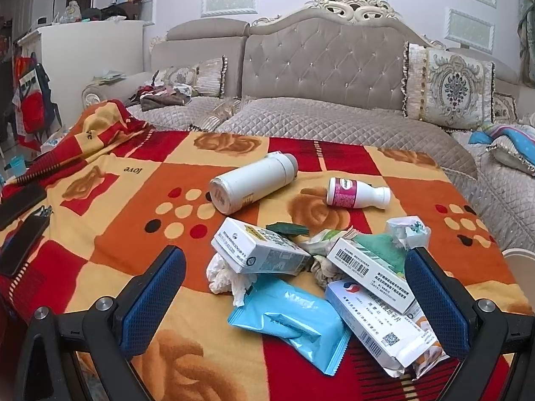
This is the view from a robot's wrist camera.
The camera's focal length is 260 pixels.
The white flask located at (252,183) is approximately 6.2 centimetres in width.
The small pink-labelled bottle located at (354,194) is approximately 4.8 centimetres in width.
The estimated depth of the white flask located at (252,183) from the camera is 42.4 centimetres.
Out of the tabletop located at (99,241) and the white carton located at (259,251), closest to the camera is the white carton.
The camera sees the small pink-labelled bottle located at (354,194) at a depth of 43.4 centimetres.
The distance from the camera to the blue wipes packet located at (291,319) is 23.0 centimetres.
